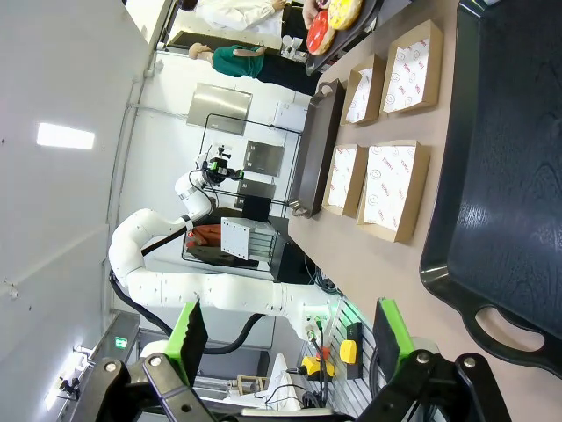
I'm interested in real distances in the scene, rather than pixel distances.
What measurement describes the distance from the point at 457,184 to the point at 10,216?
8.540 ft

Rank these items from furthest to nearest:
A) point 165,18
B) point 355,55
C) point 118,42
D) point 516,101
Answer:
point 165,18 > point 118,42 > point 355,55 > point 516,101

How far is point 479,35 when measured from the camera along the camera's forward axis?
0.303m

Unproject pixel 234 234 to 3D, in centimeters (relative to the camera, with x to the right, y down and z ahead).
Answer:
(-32.3, 10.4, 210.9)

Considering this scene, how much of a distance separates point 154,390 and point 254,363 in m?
4.951

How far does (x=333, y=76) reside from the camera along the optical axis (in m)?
0.924

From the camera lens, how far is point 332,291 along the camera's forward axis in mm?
972

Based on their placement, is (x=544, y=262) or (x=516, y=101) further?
(x=516, y=101)

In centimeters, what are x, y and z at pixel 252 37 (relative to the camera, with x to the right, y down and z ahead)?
(-42.9, -260.4, 405.4)

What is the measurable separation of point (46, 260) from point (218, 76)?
340.4 centimetres

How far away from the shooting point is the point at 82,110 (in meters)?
2.559

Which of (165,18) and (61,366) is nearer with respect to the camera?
(61,366)

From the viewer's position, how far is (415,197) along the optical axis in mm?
415

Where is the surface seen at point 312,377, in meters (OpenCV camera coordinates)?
(0.089, 0.472, 0.865)

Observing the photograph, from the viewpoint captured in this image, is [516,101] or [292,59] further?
[292,59]

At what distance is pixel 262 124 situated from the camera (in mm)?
4518

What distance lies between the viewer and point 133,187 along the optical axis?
14.118 feet

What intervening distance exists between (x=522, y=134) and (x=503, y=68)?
9.0 centimetres

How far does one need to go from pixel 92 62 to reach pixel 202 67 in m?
2.043

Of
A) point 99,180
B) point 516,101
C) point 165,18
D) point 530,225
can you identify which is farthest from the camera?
point 165,18

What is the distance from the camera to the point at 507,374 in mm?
217

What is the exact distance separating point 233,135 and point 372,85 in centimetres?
412.7

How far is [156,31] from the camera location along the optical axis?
3.868 meters
